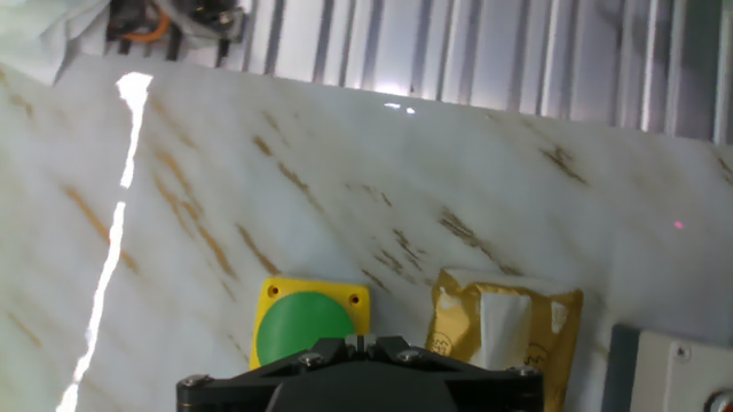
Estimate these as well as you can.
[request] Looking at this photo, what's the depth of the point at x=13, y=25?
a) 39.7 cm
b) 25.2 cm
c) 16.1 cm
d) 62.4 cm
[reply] a
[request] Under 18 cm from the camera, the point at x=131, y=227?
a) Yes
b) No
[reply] b
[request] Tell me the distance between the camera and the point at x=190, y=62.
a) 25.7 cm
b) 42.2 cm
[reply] b
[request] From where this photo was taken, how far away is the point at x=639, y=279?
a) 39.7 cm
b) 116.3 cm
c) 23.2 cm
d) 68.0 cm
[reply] a
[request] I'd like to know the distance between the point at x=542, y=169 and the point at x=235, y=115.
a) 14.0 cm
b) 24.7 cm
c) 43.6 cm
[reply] b
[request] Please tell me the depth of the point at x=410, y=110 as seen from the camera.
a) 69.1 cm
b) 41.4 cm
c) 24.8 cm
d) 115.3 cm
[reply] b
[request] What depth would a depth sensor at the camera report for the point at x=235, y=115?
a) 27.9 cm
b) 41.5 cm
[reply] b
